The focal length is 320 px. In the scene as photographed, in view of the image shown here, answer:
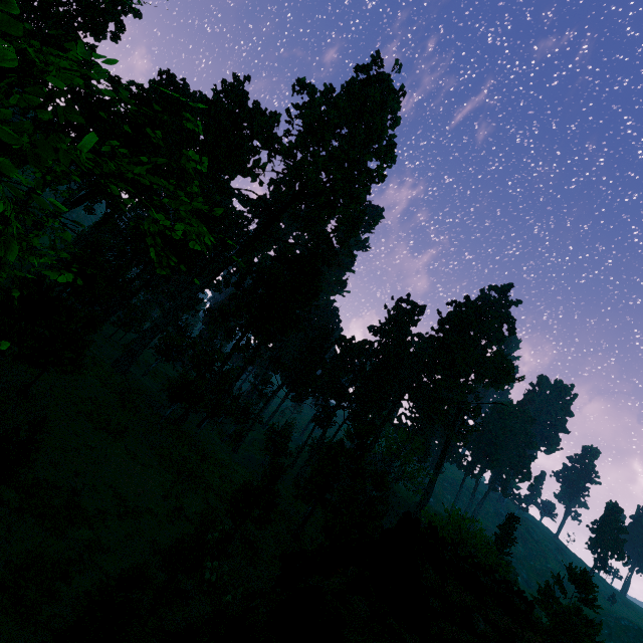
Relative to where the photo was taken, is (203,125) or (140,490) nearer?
(140,490)

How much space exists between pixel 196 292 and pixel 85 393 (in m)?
15.5

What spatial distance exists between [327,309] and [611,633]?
9039cm

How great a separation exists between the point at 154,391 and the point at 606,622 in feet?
341

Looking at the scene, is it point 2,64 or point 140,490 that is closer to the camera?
point 2,64

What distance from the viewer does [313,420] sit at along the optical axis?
53.2 m

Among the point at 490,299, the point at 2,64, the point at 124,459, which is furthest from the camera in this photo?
the point at 490,299

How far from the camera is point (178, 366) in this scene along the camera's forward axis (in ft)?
237

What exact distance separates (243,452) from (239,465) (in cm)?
1402

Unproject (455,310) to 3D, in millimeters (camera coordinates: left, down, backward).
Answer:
(-25201, -1982, -60406)

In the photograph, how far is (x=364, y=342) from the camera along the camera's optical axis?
56.5 meters

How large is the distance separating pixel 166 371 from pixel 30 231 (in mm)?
29467

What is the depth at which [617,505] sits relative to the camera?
259 ft

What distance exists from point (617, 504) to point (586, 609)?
971 inches

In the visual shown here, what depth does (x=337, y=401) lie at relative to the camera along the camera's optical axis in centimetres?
5097

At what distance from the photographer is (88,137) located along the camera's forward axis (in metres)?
2.27

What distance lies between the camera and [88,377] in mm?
27719

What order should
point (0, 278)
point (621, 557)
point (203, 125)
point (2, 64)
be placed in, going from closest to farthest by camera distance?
point (2, 64) → point (0, 278) → point (203, 125) → point (621, 557)

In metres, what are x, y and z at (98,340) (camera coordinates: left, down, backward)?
(28.14, 2.35, -40.66)

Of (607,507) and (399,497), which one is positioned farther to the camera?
(607,507)

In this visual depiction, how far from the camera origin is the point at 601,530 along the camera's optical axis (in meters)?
77.0

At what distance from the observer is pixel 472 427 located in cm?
5166

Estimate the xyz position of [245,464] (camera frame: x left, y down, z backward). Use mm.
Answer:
(9740, 18383, -41281)
